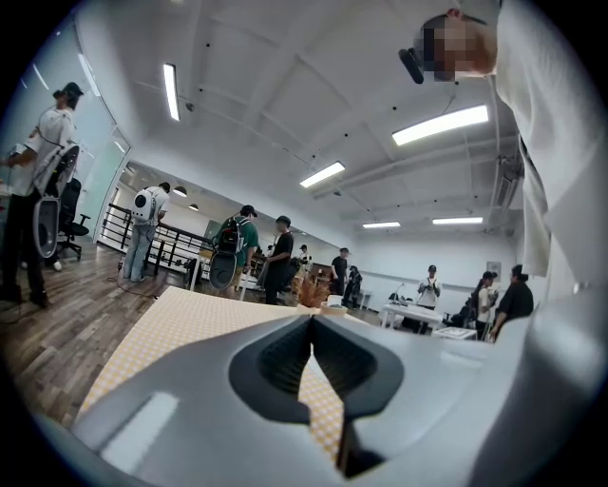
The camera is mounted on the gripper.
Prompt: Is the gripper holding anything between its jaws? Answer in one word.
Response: No

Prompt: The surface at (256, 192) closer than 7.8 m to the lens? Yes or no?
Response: Yes

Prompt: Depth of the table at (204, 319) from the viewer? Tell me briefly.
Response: About 0.42 m from the camera.

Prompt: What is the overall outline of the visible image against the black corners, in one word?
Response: Round

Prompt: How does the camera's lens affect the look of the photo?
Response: It gives a wide fisheye view with curved lines and dark corners.

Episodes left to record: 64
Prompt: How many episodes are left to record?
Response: 64 episodes

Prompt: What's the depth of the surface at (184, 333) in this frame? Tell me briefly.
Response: About 0.29 m from the camera.

